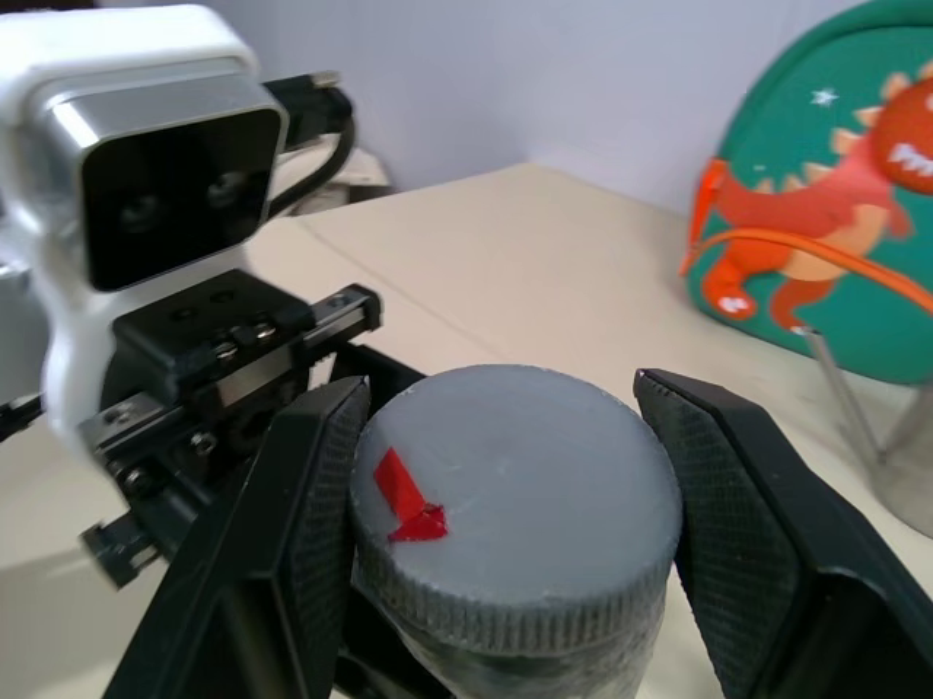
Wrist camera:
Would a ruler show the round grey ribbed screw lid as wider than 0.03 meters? Yep
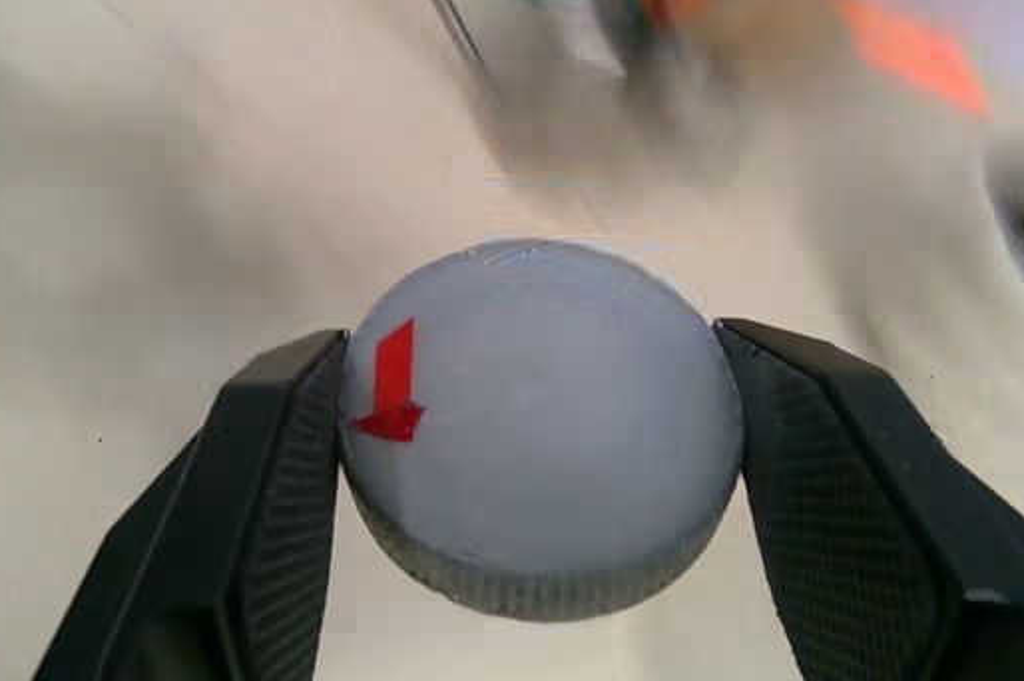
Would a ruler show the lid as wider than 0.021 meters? Yep
